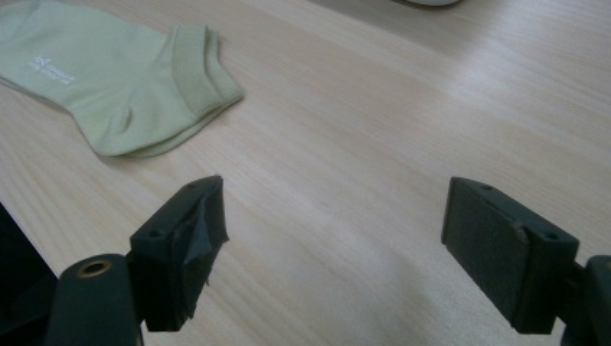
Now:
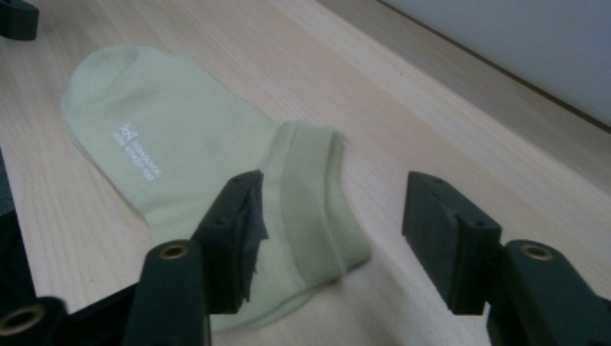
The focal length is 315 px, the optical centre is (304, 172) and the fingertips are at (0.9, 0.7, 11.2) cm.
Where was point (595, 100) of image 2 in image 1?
out of view
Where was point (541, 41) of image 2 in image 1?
out of view
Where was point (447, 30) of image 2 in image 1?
out of view
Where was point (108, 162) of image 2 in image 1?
[28, 81]
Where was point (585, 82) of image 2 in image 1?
out of view
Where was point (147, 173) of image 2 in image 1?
[63, 80]
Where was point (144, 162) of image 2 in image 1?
[60, 75]
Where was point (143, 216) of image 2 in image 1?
[65, 110]
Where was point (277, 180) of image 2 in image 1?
[170, 65]
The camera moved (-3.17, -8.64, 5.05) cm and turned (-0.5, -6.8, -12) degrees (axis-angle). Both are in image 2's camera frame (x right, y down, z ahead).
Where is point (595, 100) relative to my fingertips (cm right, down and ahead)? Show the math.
Same point in image 1: out of view, so can't triangulate
Estimated depth ≈ 14.6 cm
Right of the camera = (x - centre x) * depth / focal length = (595 - 304) * 14.6 / 315 = 13.5 cm
Down from the camera = (y - centre y) * depth / focal length = (100 - 172) * 14.6 / 315 = -3.3 cm
Offset = (right, down, depth) - fingertips = (13.5, -3.3, 14.6) - (0.9, 0.7, 11.2) = (12.6, -4.0, 3.4) cm
Between the fingers? no
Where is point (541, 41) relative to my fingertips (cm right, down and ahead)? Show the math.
Same point in image 1: out of view, so can't triangulate
Estimated depth ≈ 14.6 cm
Right of the camera ≈ 11.1 cm
Down from the camera ≈ -6.2 cm
Offset = (right, down, depth) - fingertips = (11.1, -6.2, 14.6) - (0.9, 0.7, 11.2) = (10.2, -6.9, 3.4) cm
Between the fingers? no
